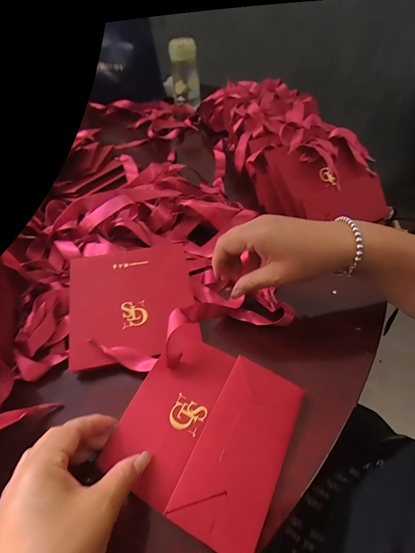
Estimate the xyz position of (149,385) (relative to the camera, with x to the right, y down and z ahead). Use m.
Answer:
(-0.056, 0.105, 0.289)

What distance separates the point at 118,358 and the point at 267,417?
0.513 feet

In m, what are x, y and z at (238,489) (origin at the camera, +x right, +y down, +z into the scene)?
(0.024, 0.166, 0.234)

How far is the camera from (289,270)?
278 millimetres

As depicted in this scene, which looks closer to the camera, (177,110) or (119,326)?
(119,326)

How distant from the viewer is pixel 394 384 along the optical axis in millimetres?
1207

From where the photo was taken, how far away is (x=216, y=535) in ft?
0.712

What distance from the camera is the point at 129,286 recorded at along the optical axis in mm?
356

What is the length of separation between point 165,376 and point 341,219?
23.0cm

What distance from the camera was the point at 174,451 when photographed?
25.3cm

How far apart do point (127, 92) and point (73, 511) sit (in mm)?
927

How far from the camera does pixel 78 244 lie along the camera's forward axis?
0.405 meters

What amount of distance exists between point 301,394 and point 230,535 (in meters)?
0.123

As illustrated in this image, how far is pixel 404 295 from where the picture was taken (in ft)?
0.976

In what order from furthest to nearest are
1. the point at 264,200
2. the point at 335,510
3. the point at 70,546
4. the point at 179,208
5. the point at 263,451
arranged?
the point at 264,200 > the point at 179,208 > the point at 335,510 > the point at 263,451 > the point at 70,546

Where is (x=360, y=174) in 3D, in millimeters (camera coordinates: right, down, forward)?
(229, -153, 449)

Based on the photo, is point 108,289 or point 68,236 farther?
point 68,236

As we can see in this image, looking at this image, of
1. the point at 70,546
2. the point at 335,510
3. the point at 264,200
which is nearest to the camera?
the point at 70,546

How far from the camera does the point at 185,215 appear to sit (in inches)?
17.30

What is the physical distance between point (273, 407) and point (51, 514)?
0.587 feet

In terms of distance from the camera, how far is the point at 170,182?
0.477 meters

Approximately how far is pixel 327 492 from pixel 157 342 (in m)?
0.238

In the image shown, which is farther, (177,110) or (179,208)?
(177,110)
